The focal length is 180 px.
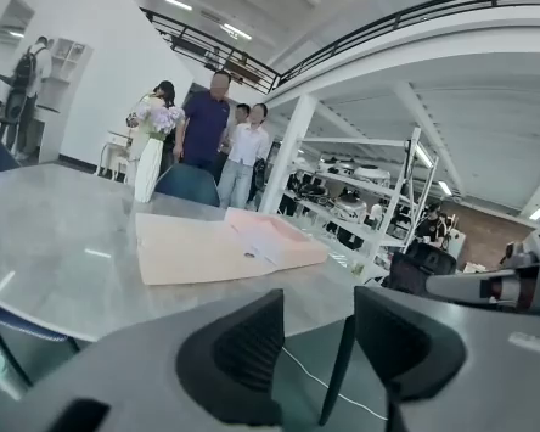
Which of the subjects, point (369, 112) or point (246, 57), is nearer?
point (369, 112)

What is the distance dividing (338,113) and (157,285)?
13.502ft

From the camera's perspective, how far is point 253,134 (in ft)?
6.959

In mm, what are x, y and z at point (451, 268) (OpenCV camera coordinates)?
(1090, 359, 771)

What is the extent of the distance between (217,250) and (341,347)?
1.550 ft

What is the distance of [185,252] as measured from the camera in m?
0.425

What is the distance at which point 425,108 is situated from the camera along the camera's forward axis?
1.736 meters

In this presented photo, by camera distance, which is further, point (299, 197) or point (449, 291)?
point (299, 197)

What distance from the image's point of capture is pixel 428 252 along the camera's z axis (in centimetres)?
86.1

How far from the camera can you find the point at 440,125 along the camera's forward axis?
6.121 feet

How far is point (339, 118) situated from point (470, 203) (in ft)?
15.483

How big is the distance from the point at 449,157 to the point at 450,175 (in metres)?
0.729

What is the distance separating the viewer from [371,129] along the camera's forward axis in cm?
333.4

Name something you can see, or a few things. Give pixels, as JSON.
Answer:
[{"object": "box", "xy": [275, 241]}]

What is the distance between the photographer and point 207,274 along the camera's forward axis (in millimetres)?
378

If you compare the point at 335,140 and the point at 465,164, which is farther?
the point at 465,164

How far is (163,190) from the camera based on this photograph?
3.845ft

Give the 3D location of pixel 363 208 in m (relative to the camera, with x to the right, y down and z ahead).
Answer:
(1.022, -0.073, 1.854)
